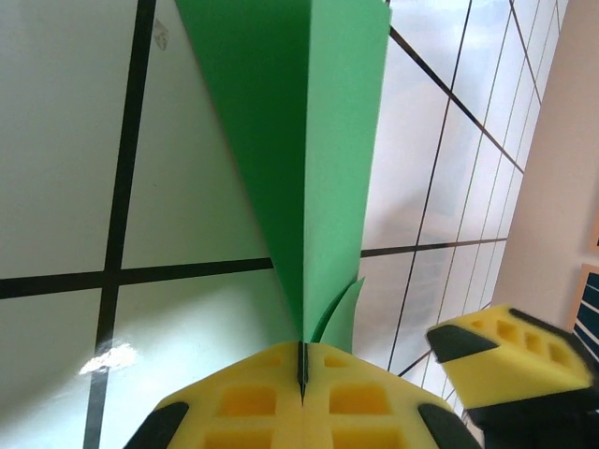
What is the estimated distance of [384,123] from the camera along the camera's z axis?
0.562 feet

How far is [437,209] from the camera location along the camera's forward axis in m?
0.262

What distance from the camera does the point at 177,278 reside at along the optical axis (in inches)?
3.93

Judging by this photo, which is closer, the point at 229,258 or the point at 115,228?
the point at 115,228

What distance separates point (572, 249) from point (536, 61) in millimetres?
302

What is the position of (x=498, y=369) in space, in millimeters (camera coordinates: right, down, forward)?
(87, 62, 158)

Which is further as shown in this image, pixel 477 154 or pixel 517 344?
pixel 477 154

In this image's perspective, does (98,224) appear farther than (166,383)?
No

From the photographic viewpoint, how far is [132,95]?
8.0 cm

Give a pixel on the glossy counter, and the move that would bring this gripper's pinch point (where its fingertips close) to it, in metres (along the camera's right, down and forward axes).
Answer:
(108, 357), offset (-0.047, -0.002, -0.005)

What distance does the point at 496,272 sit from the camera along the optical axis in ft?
1.777

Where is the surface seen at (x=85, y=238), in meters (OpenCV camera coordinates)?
(-0.046, 0.003, 0.079)

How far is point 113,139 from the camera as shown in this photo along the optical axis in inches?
3.11

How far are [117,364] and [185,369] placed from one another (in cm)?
2.3

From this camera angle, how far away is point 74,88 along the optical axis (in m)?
0.071

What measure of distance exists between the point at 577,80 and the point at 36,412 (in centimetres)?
73.3

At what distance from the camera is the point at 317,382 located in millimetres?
71

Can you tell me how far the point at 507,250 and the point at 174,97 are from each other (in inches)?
25.47
